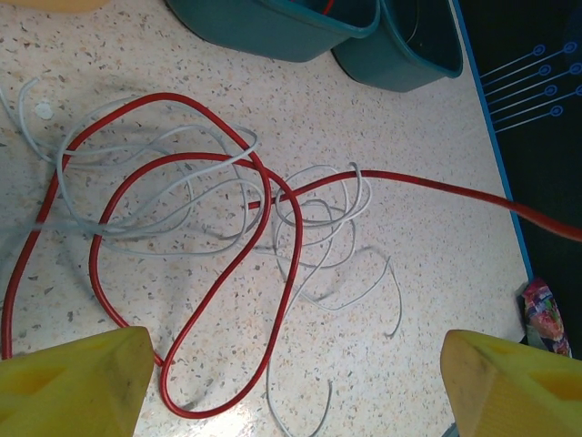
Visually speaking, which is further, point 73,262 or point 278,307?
point 278,307

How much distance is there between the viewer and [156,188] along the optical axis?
19.1cm

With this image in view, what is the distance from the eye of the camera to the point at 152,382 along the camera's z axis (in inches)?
6.62

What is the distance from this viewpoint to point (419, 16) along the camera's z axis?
404mm

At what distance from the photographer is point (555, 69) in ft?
1.935

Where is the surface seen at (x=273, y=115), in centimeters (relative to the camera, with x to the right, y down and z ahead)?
(-1.3, -7.6, 26.2)

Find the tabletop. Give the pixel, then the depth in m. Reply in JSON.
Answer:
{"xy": [436, 109], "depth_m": 0.473}

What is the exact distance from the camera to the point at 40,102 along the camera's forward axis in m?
0.162

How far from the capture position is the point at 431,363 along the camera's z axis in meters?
0.333

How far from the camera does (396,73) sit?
0.325 meters

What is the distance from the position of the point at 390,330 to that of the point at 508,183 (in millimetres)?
498

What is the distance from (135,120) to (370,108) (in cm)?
24.3

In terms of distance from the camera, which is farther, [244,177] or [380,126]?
[380,126]

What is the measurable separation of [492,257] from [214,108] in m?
0.448

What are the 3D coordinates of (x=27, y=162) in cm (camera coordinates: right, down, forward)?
(-11.5, -2.4, 15.3)

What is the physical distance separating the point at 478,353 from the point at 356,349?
0.206 meters

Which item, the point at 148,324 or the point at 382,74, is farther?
the point at 382,74

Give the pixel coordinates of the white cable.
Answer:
[400,310]

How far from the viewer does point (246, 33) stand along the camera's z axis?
0.220m
